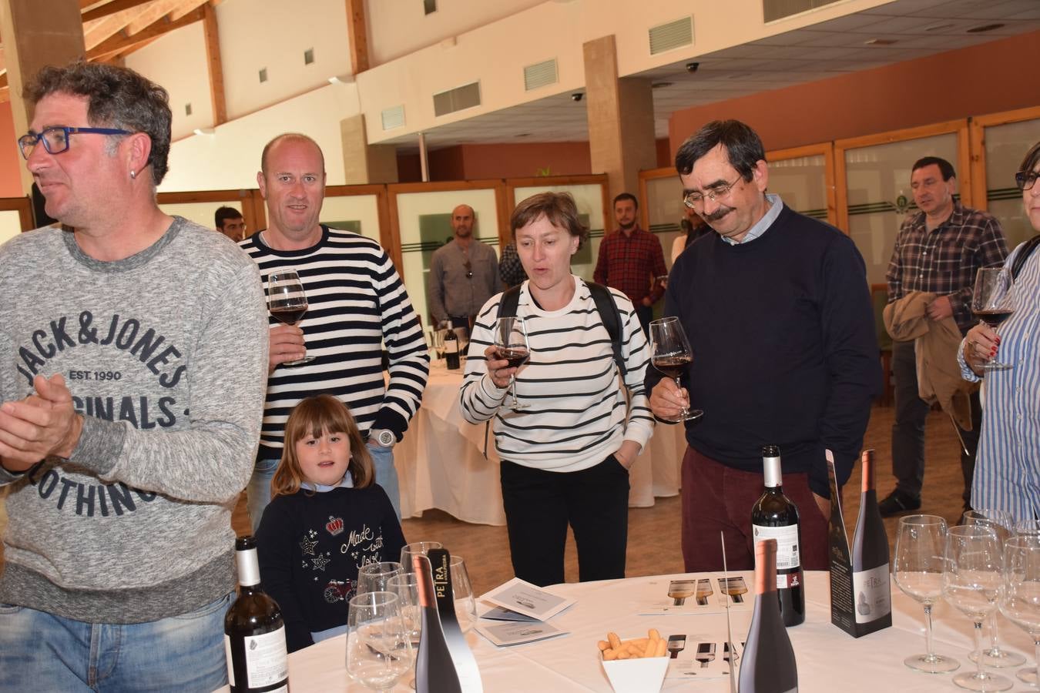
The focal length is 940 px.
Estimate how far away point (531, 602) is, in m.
2.02
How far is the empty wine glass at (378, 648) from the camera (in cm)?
143.8
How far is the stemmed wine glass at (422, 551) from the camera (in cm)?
161.5
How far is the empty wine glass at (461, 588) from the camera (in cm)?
165.5
